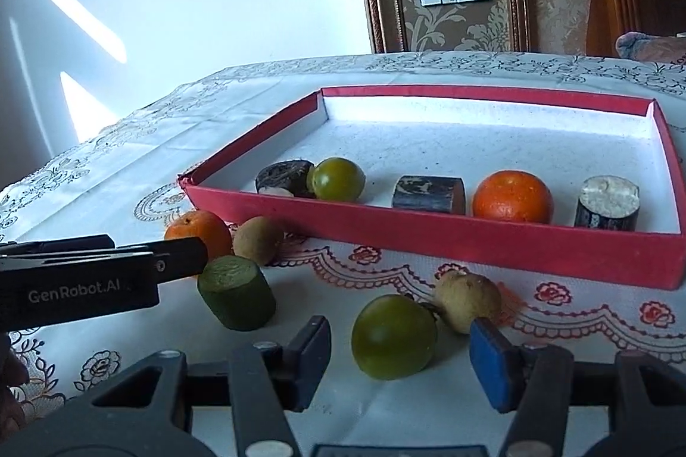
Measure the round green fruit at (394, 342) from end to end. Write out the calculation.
True size ≈ 3.4 cm
Edge pixels: (394, 294), (394, 379)
Size in the image = 379 - 294 = 85 px
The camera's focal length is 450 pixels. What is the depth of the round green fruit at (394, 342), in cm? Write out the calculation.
Depth = focal length * true size / size in the image = 450 * 3.4 / 85 = 18.0 cm
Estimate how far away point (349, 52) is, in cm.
100.6
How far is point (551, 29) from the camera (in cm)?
111.5
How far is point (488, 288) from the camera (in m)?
0.181
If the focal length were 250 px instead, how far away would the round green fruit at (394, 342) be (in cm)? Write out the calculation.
Depth = focal length * true size / size in the image = 250 * 3.4 / 85 = 10.0 cm
